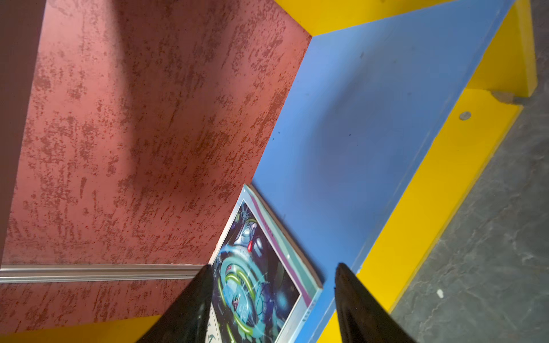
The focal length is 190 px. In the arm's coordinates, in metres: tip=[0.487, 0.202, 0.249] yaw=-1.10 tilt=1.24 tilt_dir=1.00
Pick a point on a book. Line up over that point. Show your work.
Book: pixel (267, 286)
Going straight down, the gripper lands at: (444, 275)
Error right in the image ≈ -0.118 m
Error up in the image ≈ -0.009 m
Image right, in the arm's axes = (cos(yaw), sin(yaw)) = (cos(-1.10), sin(-1.10)) = (0.454, -0.891)
Image up, in the arm's axes = (-sin(yaw), cos(yaw)) = (0.891, 0.454)
Move = error right × image right + error up × image up = -0.118 × (0.454, -0.891) + (-0.009) × (0.891, 0.454) = (-0.062, 0.101) m
Goal = tip + move = (0.487, 0.202) + (-0.062, 0.101) = (0.425, 0.303) m
Distance to move = √((-0.062)² + 0.101²) = 0.119 m
Lined up to begin with (within 0.02 m)? 0.119 ≥ 0.02, so no
